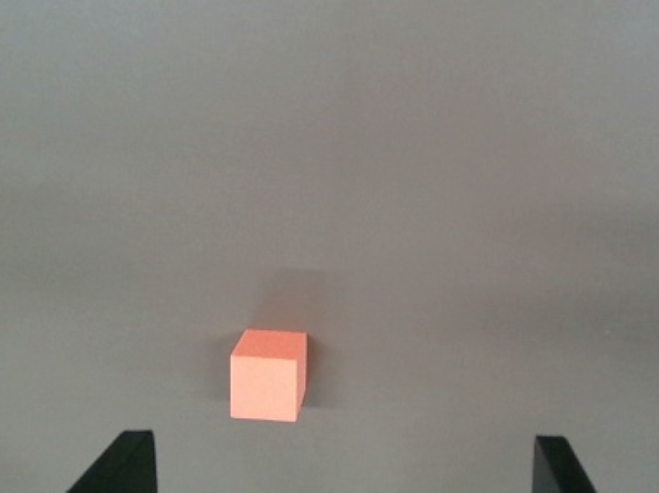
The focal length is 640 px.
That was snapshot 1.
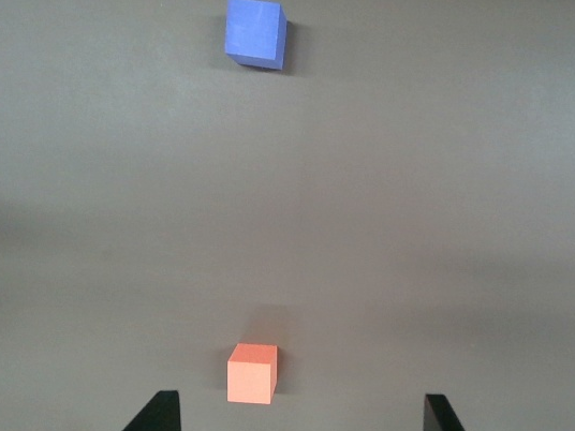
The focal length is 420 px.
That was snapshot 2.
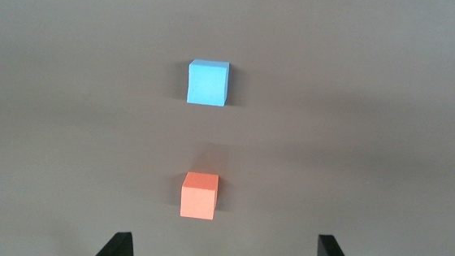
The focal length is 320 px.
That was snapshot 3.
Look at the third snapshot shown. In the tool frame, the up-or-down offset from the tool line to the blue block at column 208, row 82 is 0.09 m up.
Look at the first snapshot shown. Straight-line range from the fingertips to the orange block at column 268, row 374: 0.44 m.
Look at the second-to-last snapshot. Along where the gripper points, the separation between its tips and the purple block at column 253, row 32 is 0.34 m.
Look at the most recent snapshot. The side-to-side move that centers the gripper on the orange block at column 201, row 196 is 0.07 m left.
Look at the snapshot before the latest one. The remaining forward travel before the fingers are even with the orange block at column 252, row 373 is 0.40 m.
